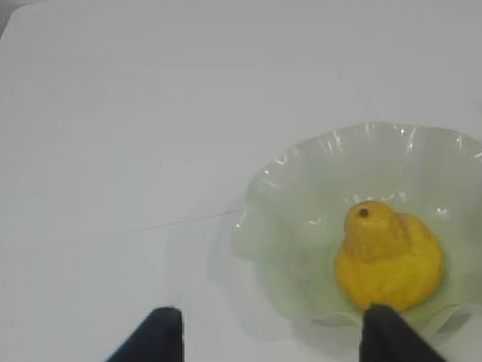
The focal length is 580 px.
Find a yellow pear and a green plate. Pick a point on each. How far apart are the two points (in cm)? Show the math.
Yellow pear: pixel (388, 263), depth ≈ 38.0 cm
Green plate: pixel (289, 183), depth ≈ 48.0 cm
Offset across the image ≈ 8.0 cm
Depth offset = 48.0 - 38.0 = 10.0 cm
Distance = √(offset across the image² + depth offset²) = √(8.0² + 10.0²) = 12.8 cm
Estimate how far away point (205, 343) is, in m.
0.421
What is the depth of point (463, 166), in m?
0.466
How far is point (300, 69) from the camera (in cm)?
69.5
